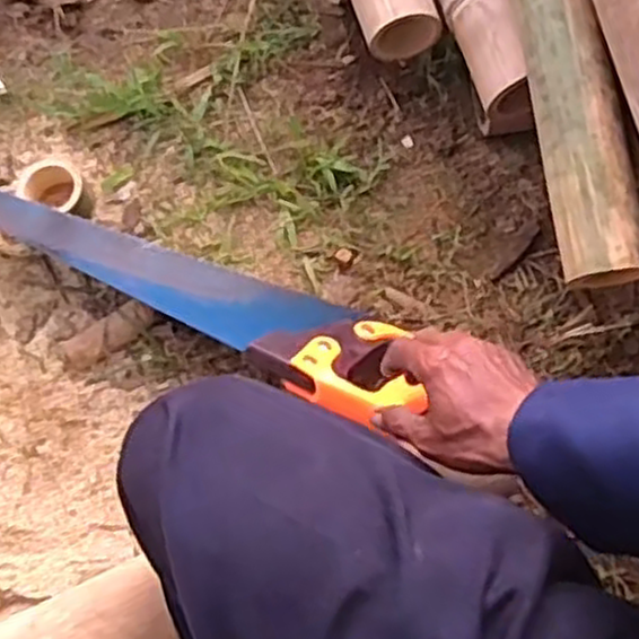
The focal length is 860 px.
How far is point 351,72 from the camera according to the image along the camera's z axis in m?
0.87

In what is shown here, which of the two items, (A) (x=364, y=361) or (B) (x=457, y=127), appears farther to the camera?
(B) (x=457, y=127)

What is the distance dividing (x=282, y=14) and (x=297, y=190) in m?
0.20

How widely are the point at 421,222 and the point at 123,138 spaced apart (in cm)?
31.1

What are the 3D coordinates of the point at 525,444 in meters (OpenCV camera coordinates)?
(0.121, 0.072, 0.506)

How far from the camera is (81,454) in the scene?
2.475 feet

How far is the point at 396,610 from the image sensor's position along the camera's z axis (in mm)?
449

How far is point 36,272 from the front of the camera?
2.664 feet

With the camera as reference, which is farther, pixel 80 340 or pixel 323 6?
pixel 323 6

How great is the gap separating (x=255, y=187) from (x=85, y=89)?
0.21m

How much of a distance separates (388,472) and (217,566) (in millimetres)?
108

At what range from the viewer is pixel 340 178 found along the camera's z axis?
2.706 feet

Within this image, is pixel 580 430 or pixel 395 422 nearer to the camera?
pixel 580 430

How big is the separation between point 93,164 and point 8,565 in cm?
37.4

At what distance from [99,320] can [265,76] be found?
30.1cm

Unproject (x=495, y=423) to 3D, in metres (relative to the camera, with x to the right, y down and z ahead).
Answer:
(0.109, 0.064, 0.533)

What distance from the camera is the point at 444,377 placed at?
0.56 meters

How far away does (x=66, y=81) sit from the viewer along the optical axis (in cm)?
86.1

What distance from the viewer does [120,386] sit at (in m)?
0.77

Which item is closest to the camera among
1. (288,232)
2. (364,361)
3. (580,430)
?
(580,430)

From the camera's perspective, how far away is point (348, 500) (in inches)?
19.10

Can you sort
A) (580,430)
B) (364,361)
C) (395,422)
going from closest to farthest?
(580,430) < (395,422) < (364,361)

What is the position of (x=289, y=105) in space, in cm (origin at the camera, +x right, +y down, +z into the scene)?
(-3.1, -21.9, 86.0)
